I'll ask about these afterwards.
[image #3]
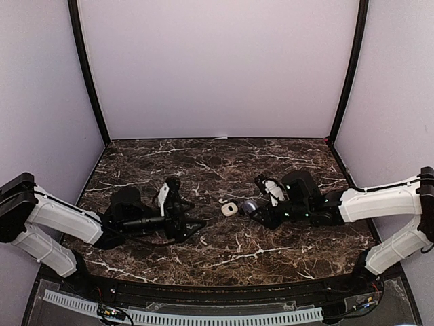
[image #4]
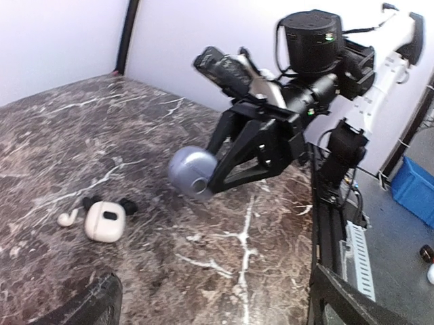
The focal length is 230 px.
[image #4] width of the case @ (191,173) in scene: 4.4 centimetres
